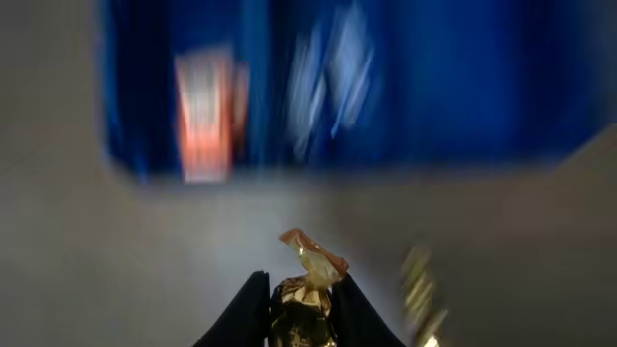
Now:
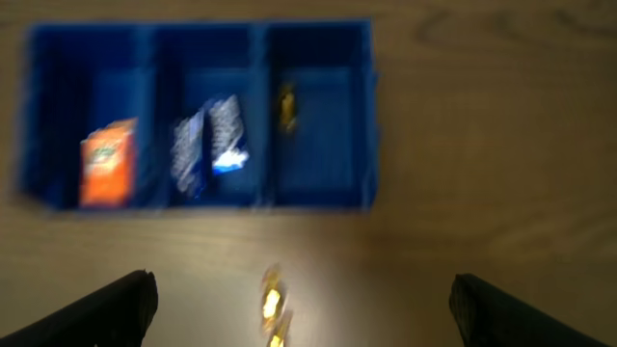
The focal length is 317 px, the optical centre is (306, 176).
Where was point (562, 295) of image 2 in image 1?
out of view
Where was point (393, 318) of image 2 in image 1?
[589, 300]
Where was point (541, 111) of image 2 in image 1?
out of view
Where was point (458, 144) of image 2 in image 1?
out of view
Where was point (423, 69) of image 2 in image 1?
out of view
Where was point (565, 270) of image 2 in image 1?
out of view
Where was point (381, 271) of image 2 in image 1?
[568, 236]
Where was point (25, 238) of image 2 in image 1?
[94, 205]
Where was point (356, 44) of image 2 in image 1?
out of view
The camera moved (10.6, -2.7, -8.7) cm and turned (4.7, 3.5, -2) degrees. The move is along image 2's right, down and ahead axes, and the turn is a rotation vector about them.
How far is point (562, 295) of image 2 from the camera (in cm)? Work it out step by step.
In image 1: out of view, so can't triangulate
Estimated depth ≈ 33.6 cm
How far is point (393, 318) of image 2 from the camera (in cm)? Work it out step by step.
In image 1: (589, 300)
Lens distortion: small
With the camera's turn undone = (589, 300) rotated by (-4.7, -3.5, 2) degrees = (561, 333)
Disparity in x = 561 - 393 = 168 px
Pixels from centre = 561 - 306 = 255 px
Depth = (focal length × move right - pixels from centre × move ahead) / disparity = (317 × 10.6 - 255 × (-8.7)) / 168 = (3360.2 - (-2218.5)) / 168 = 5578.7 / 168 = 33.2 cm
